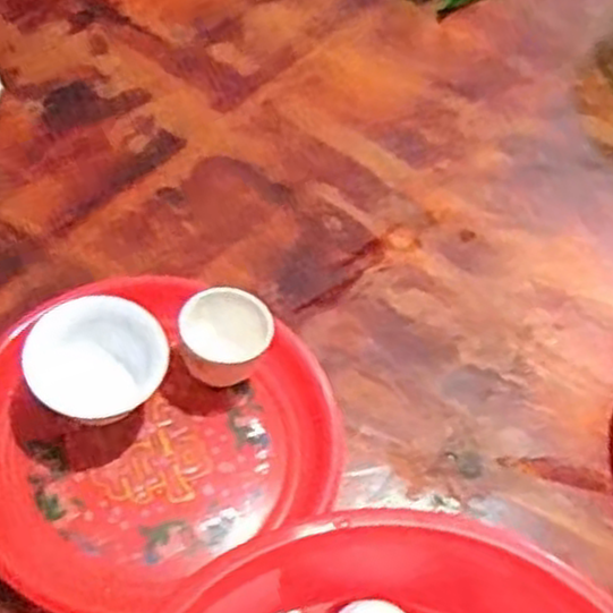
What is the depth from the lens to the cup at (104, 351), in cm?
54.9
